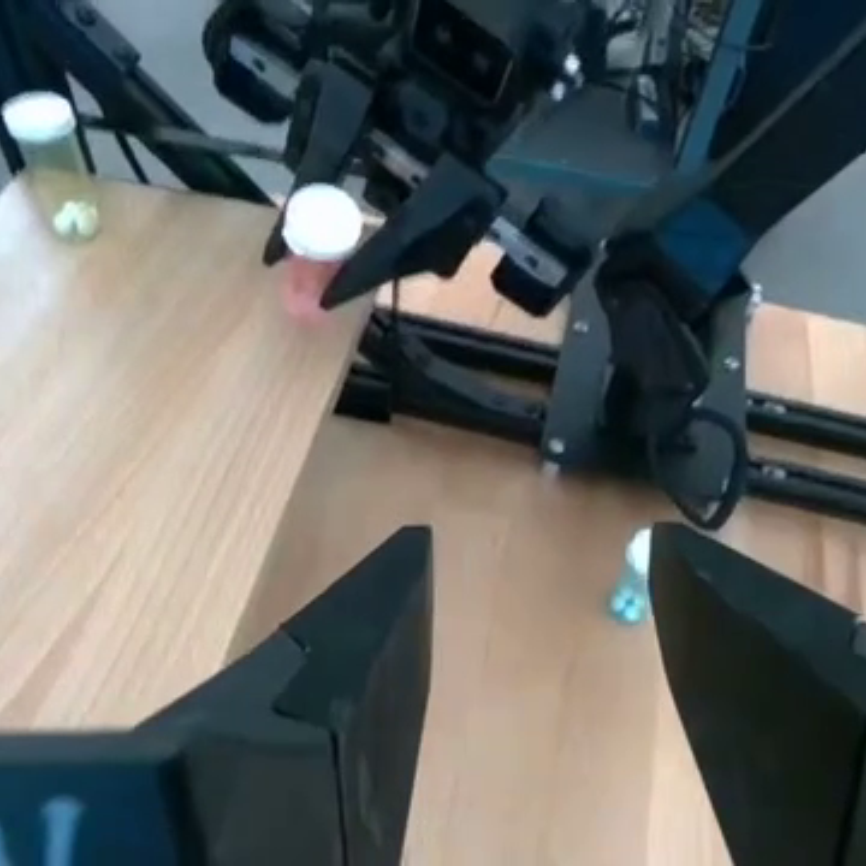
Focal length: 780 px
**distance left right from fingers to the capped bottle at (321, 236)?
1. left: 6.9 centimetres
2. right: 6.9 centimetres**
1.

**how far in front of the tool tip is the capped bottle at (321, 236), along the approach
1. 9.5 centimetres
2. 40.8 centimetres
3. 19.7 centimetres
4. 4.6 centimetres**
3.

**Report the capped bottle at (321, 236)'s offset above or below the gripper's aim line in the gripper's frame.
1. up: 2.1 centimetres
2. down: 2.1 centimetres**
1.

